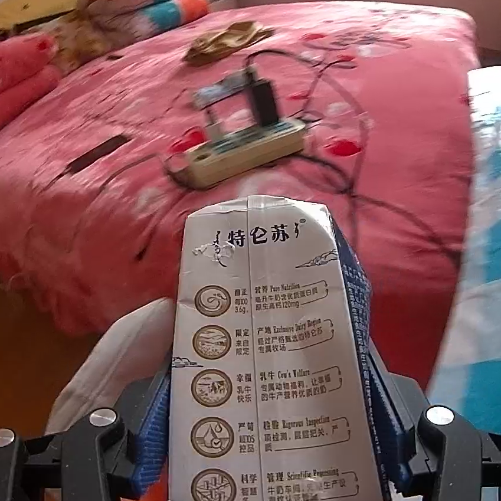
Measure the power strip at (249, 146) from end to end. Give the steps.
True span: about 19.1 cm
Endpoints: (178, 175), (305, 125)
Apparent span = sqrt((305 - 178)^2 + (175 - 125)^2) = 136 px
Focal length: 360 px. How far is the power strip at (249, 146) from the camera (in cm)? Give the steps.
Distance = focal length * true span / apparent span = 360 * 19.1 / 136 = 50.6 cm
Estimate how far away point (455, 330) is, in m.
0.184
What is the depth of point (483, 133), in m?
0.315
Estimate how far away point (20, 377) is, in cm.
82.2
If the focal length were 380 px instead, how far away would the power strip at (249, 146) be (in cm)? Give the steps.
Distance = focal length * true span / apparent span = 380 * 19.1 / 136 = 53.4 cm
